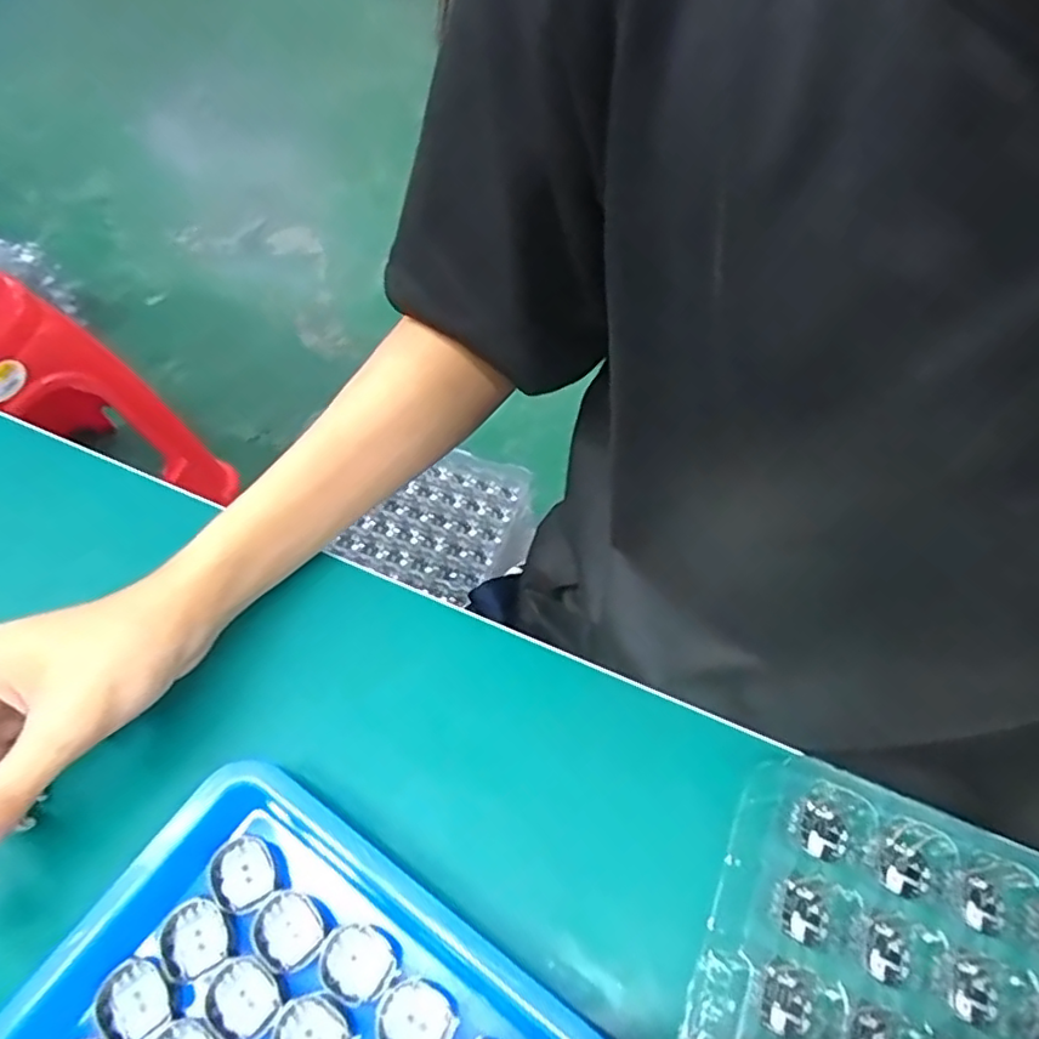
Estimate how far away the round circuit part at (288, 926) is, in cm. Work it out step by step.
Endpoints: (288, 889), (288, 972)
Actual span: about 3.3 cm
Apparent span = 972 - 889 = 83 px
Focal length: about 690 px
Depth = focal length * actual span / apparent span = 690 * 3.3 / 83 = 27.4 cm
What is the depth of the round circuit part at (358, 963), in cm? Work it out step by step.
Endpoints: (357, 923), (357, 1005)
Actual span: about 3.2 cm
Apparent span = 1005 - 923 = 82 px
Depth = focal length * actual span / apparent span = 690 * 3.2 / 82 = 26.9 cm
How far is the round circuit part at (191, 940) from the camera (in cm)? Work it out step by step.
Endpoints: (194, 897), (193, 980)
Actual span: about 3.3 cm
Apparent span = sqrt((194 - 193)^2 + (980 - 897)^2) = 83 px
Depth = focal length * actual span / apparent span = 690 * 3.3 / 83 = 27.4 cm
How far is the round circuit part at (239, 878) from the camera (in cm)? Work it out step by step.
Endpoints: (243, 835), (243, 911)
Actual span: about 3.1 cm
Apparent span = 911 - 835 = 76 px
Depth = focal length * actual span / apparent span = 690 * 3.1 / 76 = 28.1 cm
